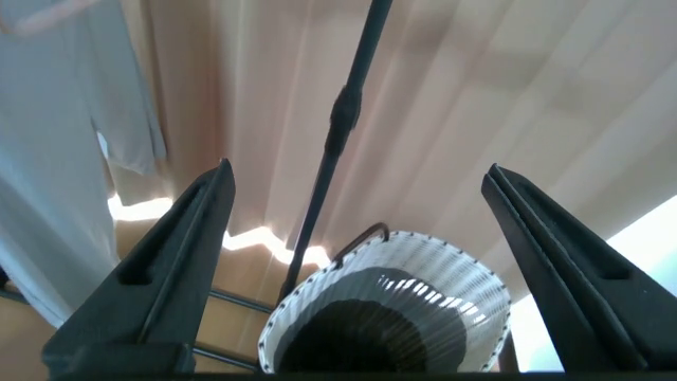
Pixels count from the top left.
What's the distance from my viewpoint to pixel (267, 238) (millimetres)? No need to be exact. 1147 mm
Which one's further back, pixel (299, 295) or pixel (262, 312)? pixel (262, 312)
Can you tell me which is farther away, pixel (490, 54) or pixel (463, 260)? pixel (463, 260)
